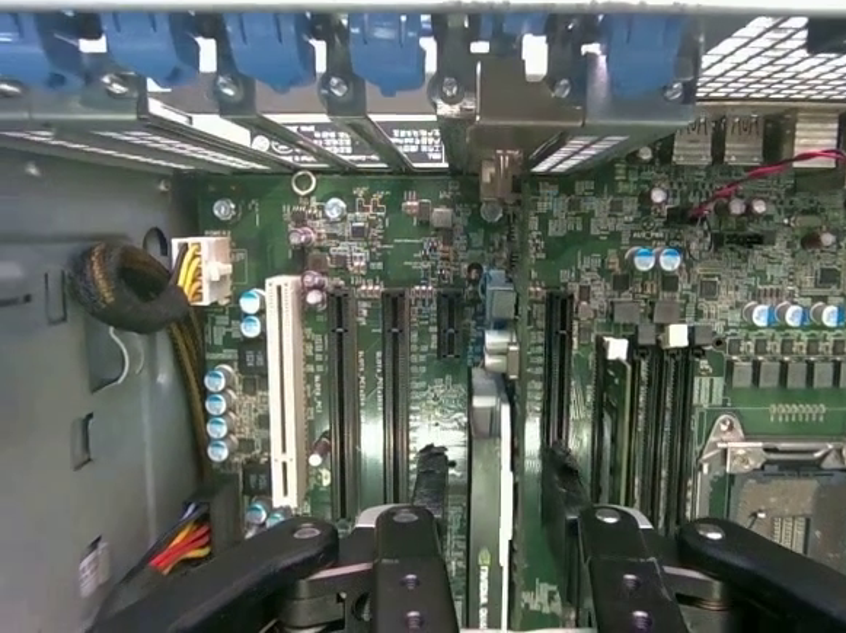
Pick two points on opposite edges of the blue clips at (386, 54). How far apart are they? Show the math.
True size ~ 1.2 cm
Endpoints: (351, 54), (424, 54)
Size in the image = 424 - 351 = 73 px
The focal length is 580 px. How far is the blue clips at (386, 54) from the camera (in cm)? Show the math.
Distance = focal length * true size / size in the image = 580 * 1.2 / 73 = 9.5 cm
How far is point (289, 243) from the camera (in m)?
0.21
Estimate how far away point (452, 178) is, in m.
0.21
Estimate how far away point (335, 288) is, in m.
0.21
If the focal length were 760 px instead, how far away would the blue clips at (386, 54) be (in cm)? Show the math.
Distance = focal length * true size / size in the image = 760 * 1.2 / 73 = 12.5 cm
